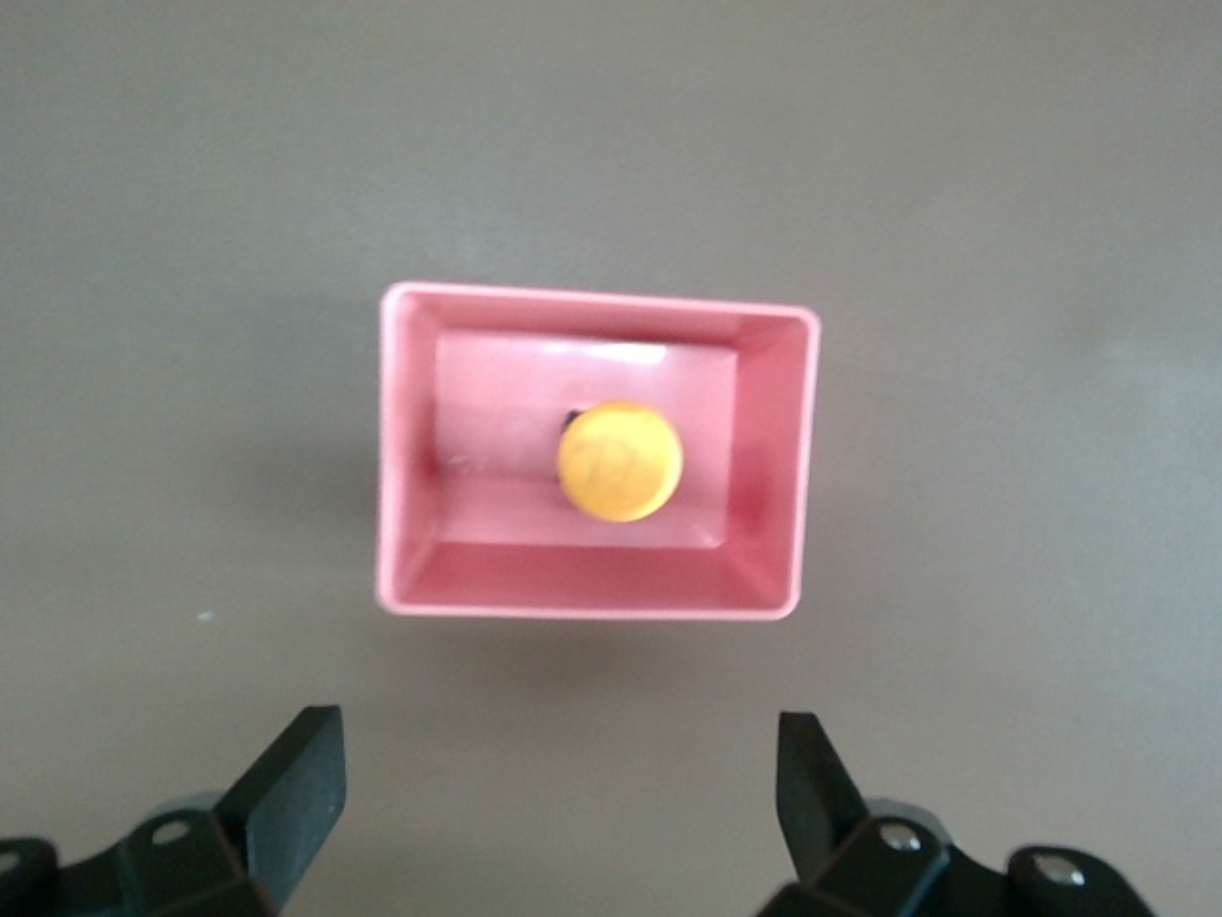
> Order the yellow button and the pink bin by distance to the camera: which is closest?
The yellow button
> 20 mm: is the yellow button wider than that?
Yes
